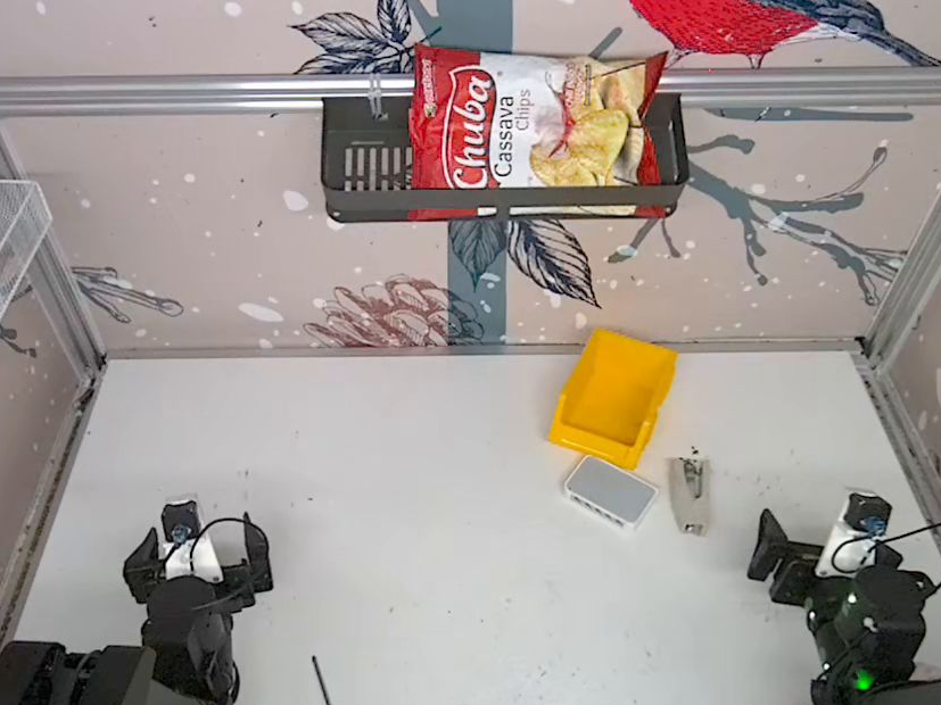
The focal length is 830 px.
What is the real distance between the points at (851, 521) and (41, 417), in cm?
104.2
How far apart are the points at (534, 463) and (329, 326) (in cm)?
37.8
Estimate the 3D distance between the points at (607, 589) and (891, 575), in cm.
33.7
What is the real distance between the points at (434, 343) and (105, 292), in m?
0.484
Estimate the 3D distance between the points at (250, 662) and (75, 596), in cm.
23.4
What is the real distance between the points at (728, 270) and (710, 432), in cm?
24.3
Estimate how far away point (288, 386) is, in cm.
120.6
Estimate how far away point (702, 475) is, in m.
1.062
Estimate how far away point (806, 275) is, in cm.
118.4
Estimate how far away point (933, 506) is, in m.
1.094
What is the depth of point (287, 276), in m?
1.175
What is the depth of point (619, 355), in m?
1.167
